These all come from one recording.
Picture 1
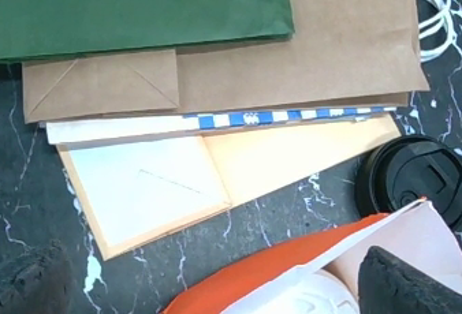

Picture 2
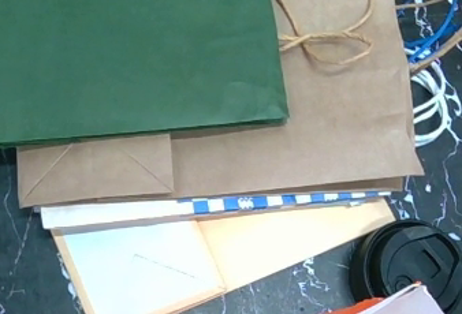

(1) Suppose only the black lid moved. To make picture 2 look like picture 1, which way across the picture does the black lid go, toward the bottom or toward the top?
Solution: Toward the top.
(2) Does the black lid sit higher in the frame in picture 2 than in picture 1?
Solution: No.
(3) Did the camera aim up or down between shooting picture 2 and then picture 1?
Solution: Down.
